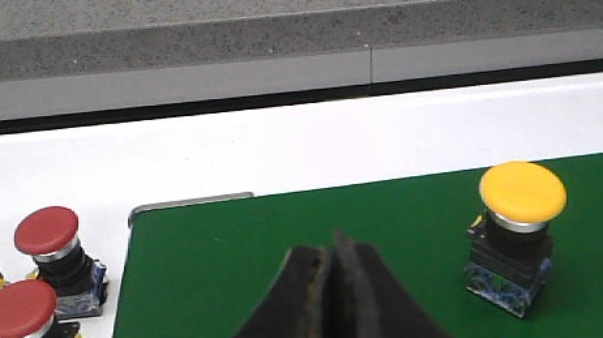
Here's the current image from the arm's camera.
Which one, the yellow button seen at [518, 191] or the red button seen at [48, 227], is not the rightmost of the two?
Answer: the red button
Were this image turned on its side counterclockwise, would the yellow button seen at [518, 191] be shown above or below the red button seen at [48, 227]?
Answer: above
